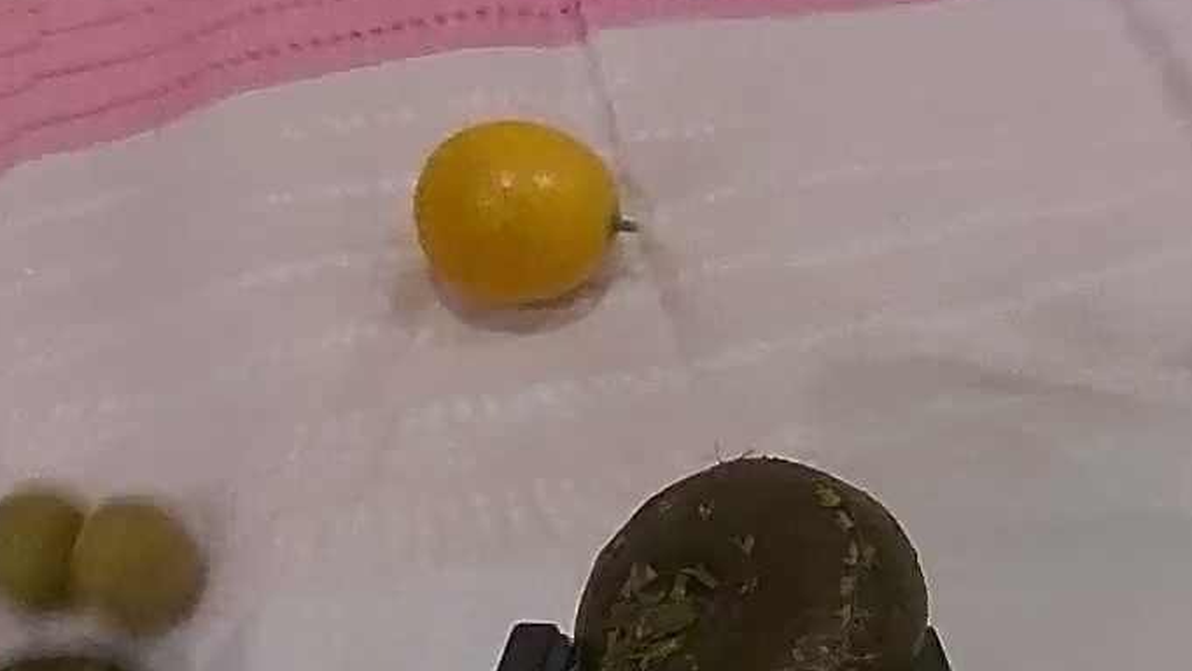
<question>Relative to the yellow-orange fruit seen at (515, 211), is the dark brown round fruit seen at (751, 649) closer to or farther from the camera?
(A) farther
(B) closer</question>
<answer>B</answer>
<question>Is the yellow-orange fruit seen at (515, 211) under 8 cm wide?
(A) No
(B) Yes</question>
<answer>B</answer>
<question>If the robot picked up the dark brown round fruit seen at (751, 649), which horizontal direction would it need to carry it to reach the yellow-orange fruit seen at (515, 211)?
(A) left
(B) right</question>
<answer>A</answer>
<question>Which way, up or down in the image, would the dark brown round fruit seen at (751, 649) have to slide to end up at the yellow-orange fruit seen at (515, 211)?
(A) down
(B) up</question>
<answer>B</answer>
